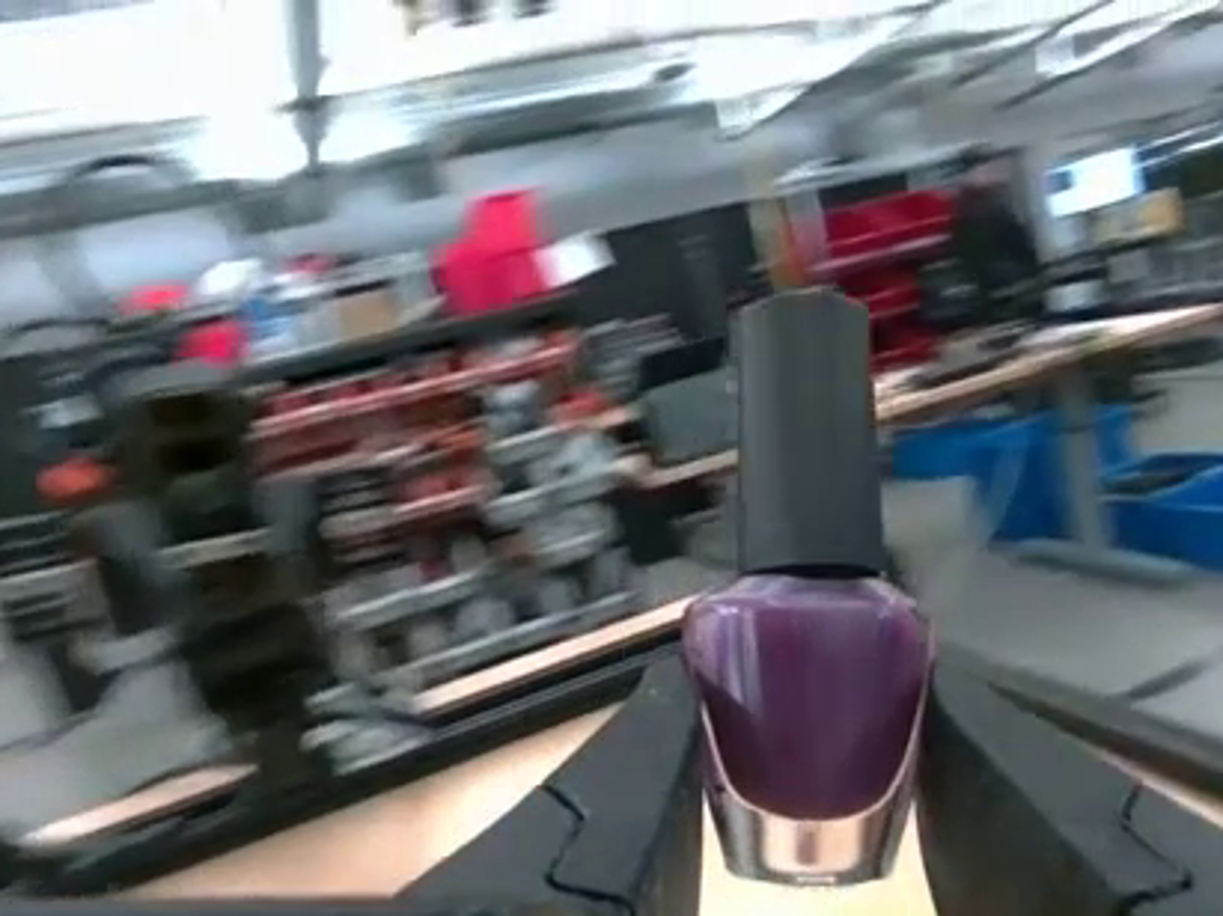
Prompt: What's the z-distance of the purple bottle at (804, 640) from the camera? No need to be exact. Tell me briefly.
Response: Looking through the camera, the purple bottle at (804, 640) is about 4 inches away.

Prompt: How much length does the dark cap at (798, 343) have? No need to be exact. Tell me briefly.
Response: In real life, the dark cap at (798, 343) is about 1 inch long.

